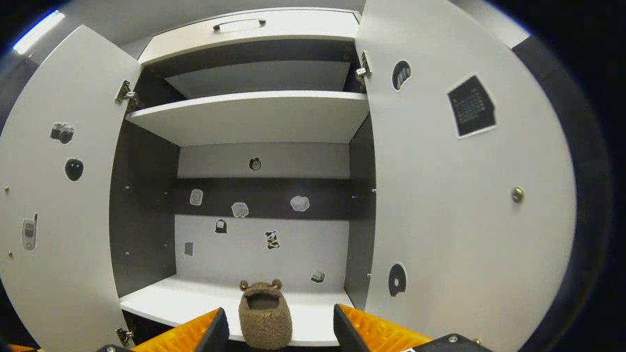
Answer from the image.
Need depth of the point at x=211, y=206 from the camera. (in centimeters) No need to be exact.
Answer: approximately 57 centimeters
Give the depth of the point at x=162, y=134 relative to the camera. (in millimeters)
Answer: approximately 467 millimeters
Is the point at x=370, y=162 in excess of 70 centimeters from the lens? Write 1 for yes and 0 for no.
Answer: 0
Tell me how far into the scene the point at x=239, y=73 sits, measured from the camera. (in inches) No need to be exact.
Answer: approximately 20 inches
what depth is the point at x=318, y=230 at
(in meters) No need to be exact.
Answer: approximately 0.58 meters
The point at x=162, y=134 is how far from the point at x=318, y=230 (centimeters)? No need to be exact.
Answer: approximately 51 centimeters
